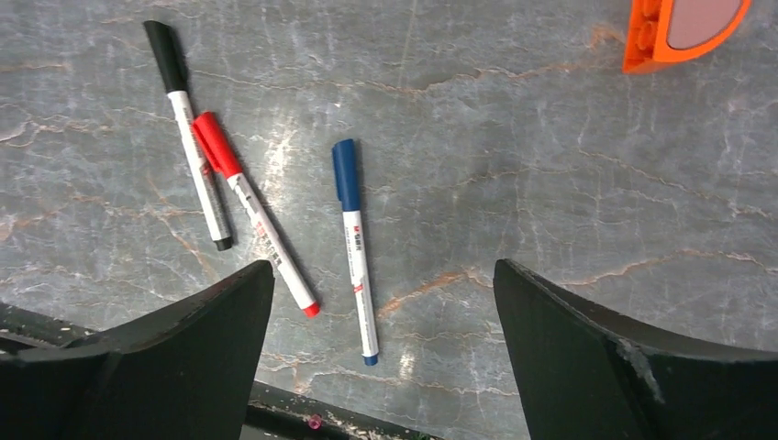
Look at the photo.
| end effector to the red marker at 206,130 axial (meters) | 0.11 |
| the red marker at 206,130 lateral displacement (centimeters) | left by 11 |
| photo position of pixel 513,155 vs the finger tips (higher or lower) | higher |
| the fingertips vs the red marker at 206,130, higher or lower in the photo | lower |
